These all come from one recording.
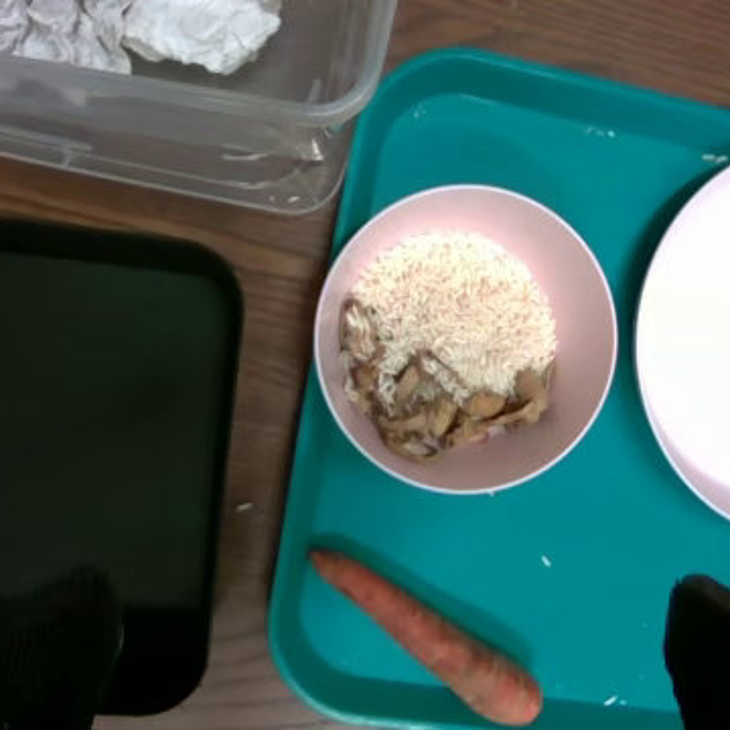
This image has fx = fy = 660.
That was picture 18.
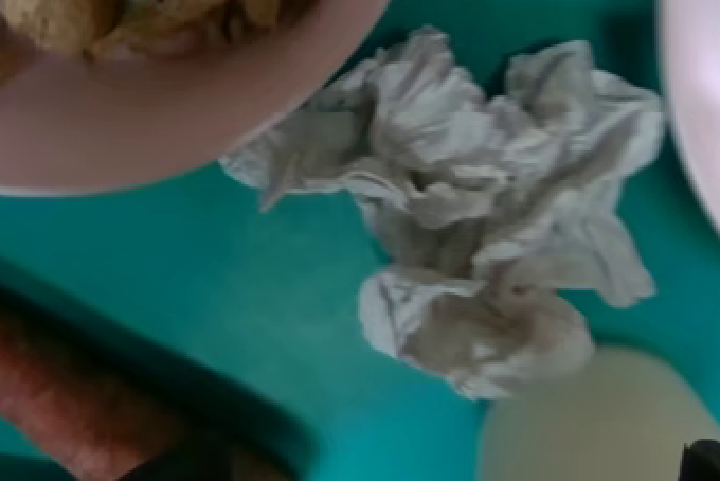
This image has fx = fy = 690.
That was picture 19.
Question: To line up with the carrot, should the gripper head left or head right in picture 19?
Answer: Left.

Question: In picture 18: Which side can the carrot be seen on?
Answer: Right.

